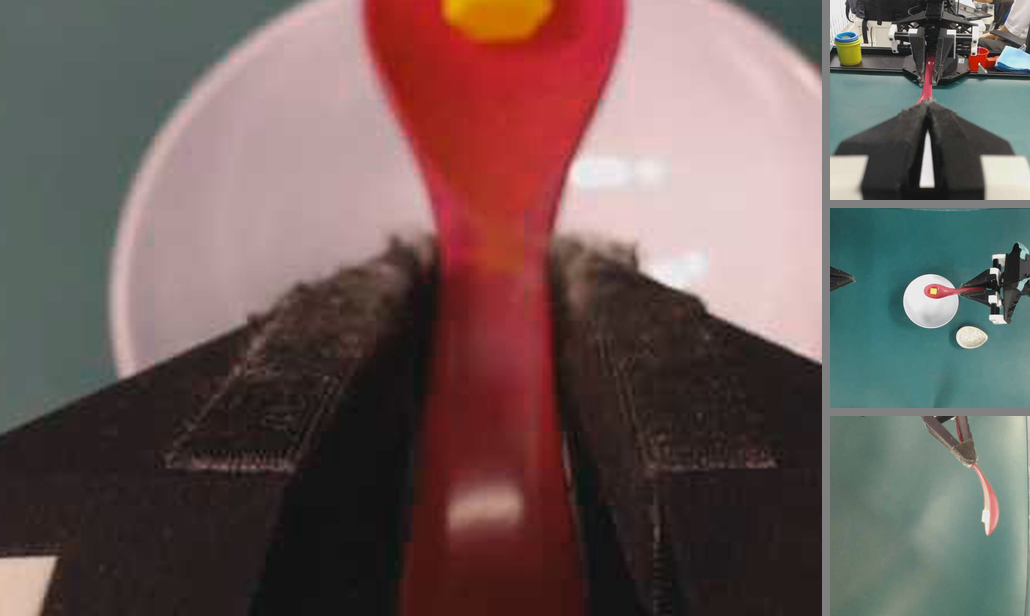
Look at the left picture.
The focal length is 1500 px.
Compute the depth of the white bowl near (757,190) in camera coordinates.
32.7 cm
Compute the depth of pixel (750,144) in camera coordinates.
32.6 cm
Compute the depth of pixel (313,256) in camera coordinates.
35.0 cm
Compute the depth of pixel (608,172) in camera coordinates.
35.7 cm
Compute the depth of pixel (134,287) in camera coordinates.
31.0 cm
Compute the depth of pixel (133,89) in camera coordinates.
42.4 cm
